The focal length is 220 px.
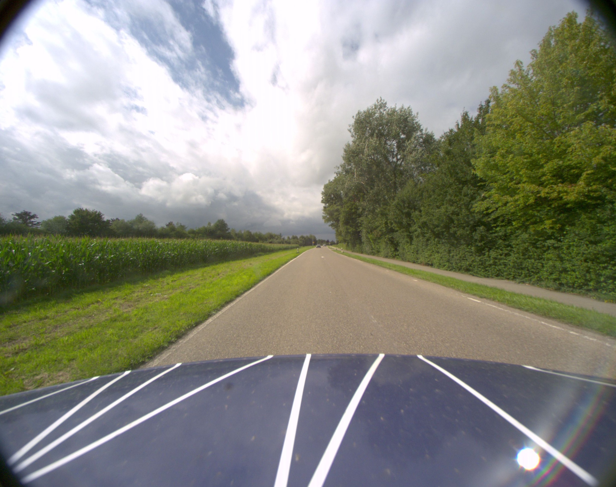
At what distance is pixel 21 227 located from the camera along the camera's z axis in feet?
166

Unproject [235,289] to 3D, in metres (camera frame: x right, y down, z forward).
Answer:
(-2.72, 1.60, 7.97)

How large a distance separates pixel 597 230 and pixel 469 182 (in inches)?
264

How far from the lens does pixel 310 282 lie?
913 cm

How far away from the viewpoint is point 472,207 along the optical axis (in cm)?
1302

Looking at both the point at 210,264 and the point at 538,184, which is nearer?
the point at 538,184

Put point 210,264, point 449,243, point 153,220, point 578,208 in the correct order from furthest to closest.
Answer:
point 153,220, point 210,264, point 449,243, point 578,208

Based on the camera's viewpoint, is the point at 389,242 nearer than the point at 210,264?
No

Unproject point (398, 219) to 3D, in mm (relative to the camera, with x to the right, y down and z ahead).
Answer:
(8657, -2567, 21075)

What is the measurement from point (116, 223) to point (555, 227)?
310 ft

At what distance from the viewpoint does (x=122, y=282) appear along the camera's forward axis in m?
10.3

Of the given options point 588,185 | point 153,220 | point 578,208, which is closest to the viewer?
point 588,185

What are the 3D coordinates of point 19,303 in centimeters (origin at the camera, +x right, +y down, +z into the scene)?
(-873, 172, 651)

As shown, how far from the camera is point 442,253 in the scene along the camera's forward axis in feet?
53.3

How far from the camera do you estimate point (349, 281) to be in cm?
922

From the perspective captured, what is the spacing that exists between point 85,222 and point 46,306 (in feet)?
247

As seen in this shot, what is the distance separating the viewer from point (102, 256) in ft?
29.9

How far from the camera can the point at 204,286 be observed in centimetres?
858

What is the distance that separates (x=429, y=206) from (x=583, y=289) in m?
10.4

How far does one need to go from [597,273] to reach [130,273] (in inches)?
712

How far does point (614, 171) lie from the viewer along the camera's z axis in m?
6.83

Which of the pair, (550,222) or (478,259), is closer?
(550,222)

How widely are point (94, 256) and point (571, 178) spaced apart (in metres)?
19.9
